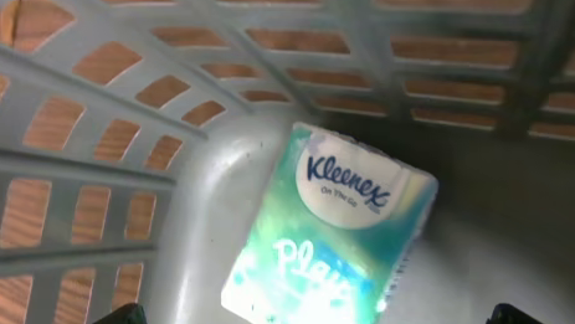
Work out how far the spot at pixel (520, 158) is from the camera's viewpoint. Measure in cm.
Answer: ~13.2 centimeters
delta depth the spot at pixel (212, 109) vs the spot at pixel (483, 175) in cm?
Answer: ~2.8 centimeters
What's the depth to the spot at pixel (325, 122) in cm?
Answer: ~15.6 centimeters
